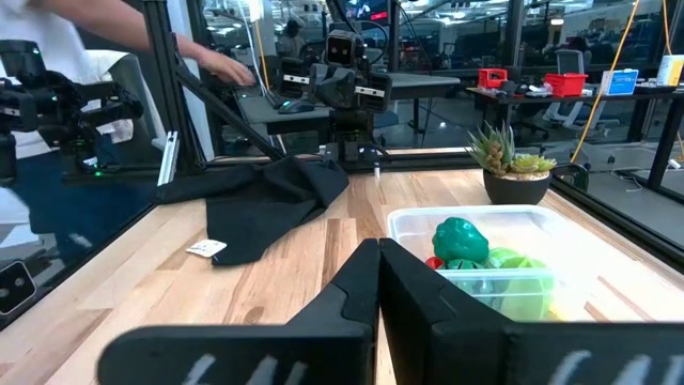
lens-to-point at <407, 184> distance	691 mm
deeper of the point at <595, 309> and the point at <581, 86>	the point at <581, 86>
line length the point at <196, 242> to the point at <555, 122>	3611 mm
the point at <196, 242> depth from viewpoint	504 mm
